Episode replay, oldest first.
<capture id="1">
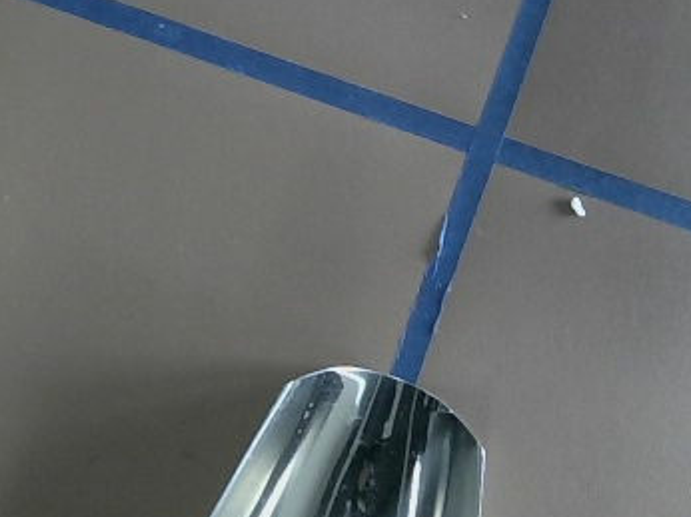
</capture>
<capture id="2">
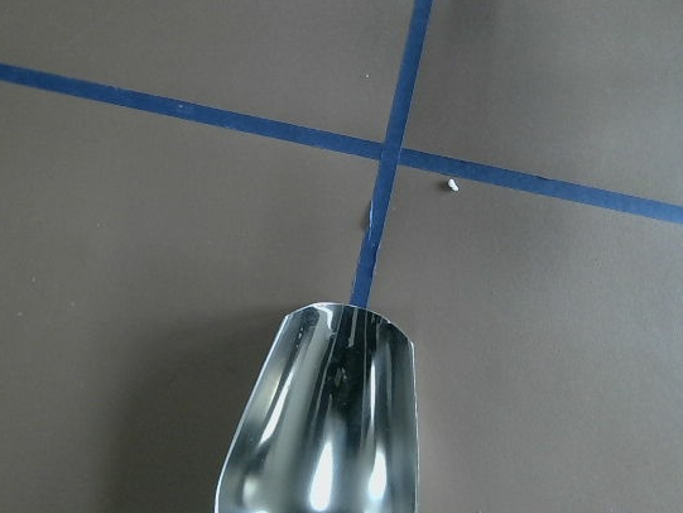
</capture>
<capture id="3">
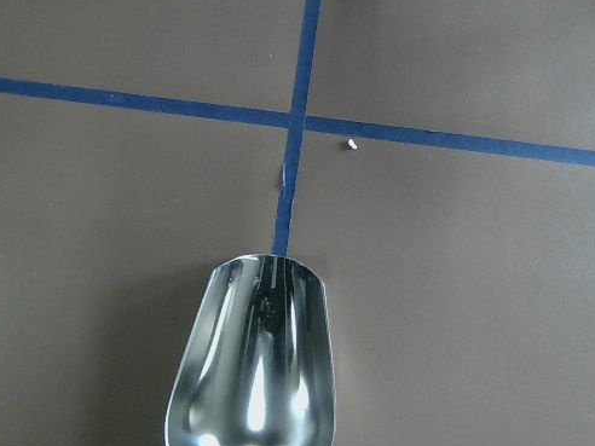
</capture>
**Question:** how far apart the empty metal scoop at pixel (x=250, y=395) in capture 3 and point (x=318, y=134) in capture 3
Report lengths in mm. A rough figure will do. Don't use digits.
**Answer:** one hundred seventy-one millimetres

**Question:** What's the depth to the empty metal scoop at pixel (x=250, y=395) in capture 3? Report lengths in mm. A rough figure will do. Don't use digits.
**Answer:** three hundred forty-one millimetres

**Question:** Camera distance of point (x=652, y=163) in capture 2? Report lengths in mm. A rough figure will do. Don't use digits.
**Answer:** three hundred thirty-four millimetres

